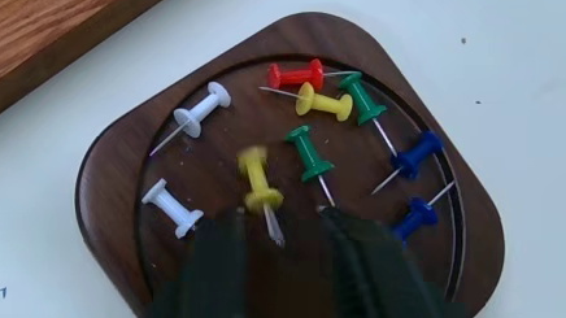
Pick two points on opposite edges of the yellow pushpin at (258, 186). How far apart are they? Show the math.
Real size ~ 2.5 cm
Endpoints: (246, 150), (279, 245)
Size in pixels = sqrt((279 - 246)**2 + (245 - 150)**2) = 101 px
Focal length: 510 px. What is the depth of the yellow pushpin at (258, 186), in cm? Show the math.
Depth = focal length * real size / size in pixels = 510 * 2.5 / 101 = 12.6 cm
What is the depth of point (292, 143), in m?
0.134
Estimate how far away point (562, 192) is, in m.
0.159
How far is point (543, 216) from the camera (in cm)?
15.6
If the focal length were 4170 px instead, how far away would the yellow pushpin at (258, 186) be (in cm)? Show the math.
Depth = focal length * real size / size in pixels = 4170 * 2.5 / 101 = 103.2 cm
